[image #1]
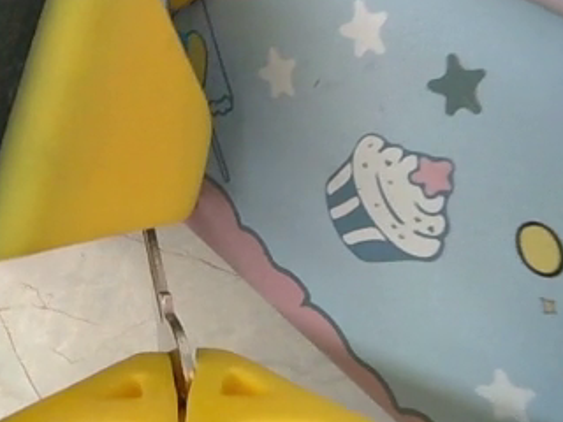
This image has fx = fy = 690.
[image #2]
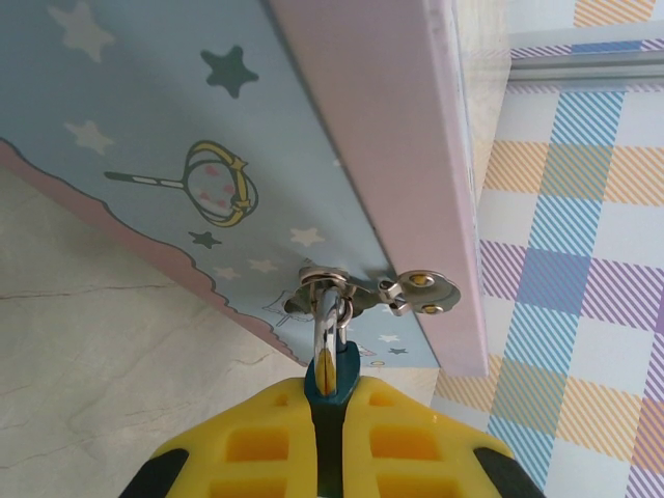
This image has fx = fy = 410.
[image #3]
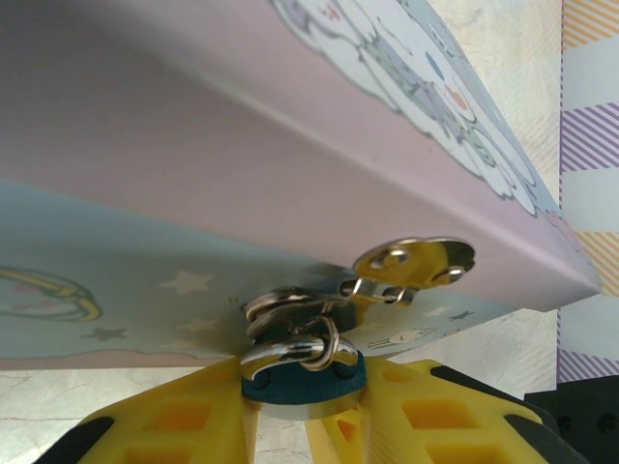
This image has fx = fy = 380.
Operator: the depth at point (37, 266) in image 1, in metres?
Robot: 0.199m.
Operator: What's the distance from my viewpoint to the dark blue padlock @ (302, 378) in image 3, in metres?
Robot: 0.077m.
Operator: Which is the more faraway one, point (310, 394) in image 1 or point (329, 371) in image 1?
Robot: Point (329, 371) in image 1.
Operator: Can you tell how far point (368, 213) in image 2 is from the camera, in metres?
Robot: 0.074m.
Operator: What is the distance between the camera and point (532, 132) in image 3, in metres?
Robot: 0.428m.
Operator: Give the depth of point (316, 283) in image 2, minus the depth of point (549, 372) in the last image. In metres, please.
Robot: -0.393m.
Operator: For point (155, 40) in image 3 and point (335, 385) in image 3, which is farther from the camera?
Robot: Point (335, 385) in image 3.
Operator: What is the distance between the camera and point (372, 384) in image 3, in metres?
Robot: 0.076m.
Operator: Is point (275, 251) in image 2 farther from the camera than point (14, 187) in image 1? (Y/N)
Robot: Y.
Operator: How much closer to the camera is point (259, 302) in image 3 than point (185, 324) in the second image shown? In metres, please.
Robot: 0.090m.
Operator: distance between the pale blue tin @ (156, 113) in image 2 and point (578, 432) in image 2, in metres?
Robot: 0.683m.
